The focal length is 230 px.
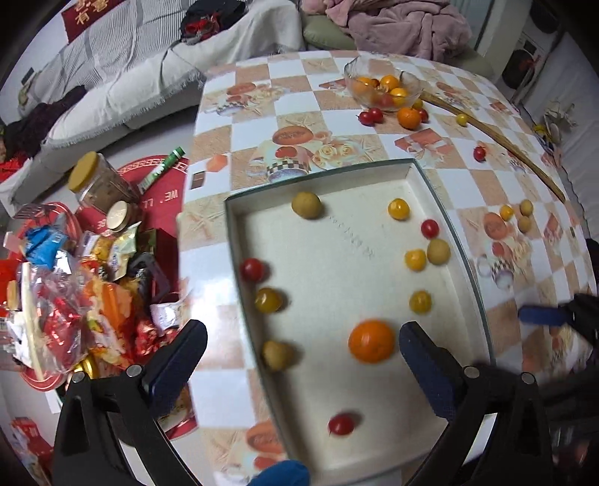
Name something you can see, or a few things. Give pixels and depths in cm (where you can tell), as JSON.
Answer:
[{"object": "shallow white tray", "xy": [337, 187], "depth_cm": 23.8}, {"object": "long wooden stick", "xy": [498, 138]}]

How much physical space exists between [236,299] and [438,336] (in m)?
0.204

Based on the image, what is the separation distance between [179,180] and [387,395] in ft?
1.920

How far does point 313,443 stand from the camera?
6.43 inches

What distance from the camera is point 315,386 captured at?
0.597 feet

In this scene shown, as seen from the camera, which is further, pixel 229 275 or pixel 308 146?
pixel 308 146

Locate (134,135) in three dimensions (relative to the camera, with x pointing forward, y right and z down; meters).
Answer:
(1.050, -1.075, -0.771)

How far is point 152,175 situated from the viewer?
0.494 metres

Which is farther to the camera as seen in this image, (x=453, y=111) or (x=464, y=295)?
(x=453, y=111)

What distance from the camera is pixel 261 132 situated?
281 mm

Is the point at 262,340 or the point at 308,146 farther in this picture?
the point at 308,146

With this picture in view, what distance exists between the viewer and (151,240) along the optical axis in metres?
0.372

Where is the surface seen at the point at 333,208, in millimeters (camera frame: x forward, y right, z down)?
(236, 33, -49)

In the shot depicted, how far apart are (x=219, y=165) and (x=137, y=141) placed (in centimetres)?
132.6

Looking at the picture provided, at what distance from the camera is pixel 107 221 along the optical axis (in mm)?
386

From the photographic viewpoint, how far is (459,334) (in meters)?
0.190

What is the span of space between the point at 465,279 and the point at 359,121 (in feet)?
0.811

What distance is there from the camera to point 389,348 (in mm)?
163
